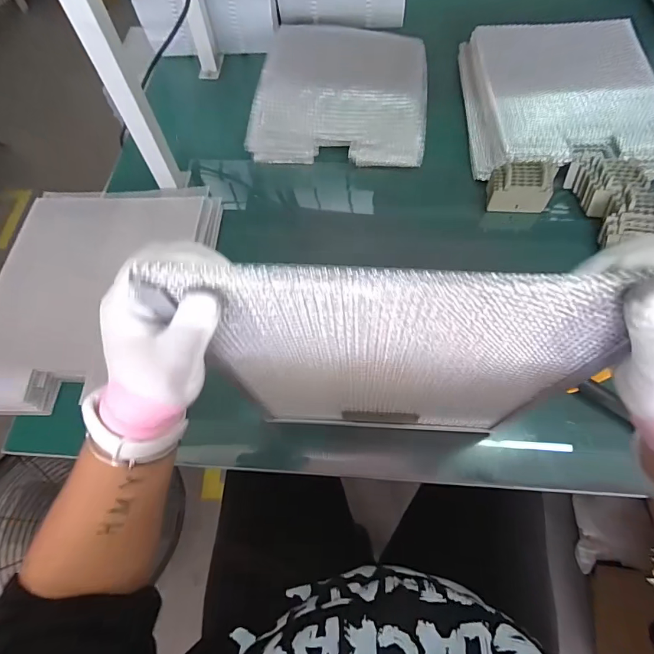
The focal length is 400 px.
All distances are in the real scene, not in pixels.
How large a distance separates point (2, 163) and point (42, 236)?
4.743ft

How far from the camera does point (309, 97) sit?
68.3cm

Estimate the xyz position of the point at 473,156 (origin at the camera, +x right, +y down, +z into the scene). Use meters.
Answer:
(0.242, -0.283, 0.669)

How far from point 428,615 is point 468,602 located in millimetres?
32

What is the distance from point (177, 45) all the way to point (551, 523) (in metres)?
1.43

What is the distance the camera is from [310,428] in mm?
748

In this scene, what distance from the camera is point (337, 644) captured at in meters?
0.26

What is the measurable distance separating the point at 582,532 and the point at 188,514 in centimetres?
102.3

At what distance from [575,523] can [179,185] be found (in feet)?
4.04

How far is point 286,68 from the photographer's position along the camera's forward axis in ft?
2.29

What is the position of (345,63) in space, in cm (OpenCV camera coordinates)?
(3.2, -46.6, 71.5)

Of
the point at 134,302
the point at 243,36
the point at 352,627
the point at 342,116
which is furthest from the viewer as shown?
the point at 243,36

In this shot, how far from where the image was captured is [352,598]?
0.30m

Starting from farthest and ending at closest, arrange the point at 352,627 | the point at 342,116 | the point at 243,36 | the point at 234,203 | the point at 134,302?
the point at 234,203 > the point at 243,36 > the point at 342,116 > the point at 352,627 > the point at 134,302

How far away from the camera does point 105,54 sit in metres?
0.47

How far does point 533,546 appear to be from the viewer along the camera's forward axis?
0.59 m

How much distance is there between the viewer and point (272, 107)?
66.9 cm

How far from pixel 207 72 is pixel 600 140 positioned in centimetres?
71.2

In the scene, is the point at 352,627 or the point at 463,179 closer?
the point at 352,627

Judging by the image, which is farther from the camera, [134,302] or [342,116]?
[342,116]

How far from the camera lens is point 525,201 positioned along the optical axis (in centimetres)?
61.6

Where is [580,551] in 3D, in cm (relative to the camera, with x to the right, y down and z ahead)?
(64.8, 57.4, 103.4)
